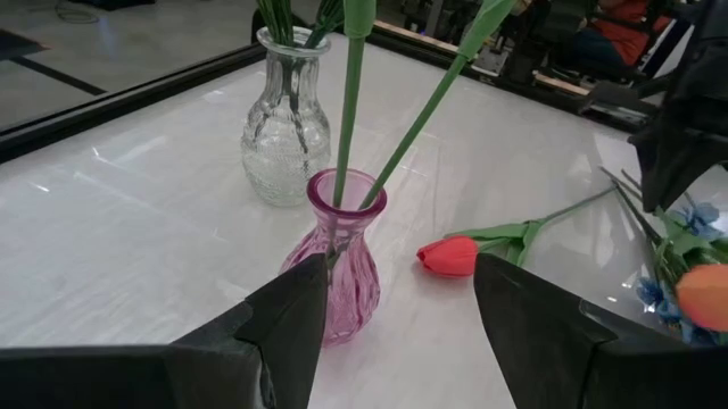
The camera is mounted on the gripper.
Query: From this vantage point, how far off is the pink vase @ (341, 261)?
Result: 18.7 cm
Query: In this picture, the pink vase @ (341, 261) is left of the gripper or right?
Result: left
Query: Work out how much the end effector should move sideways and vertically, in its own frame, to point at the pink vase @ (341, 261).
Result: left: 2.4 cm; down: 3.4 cm
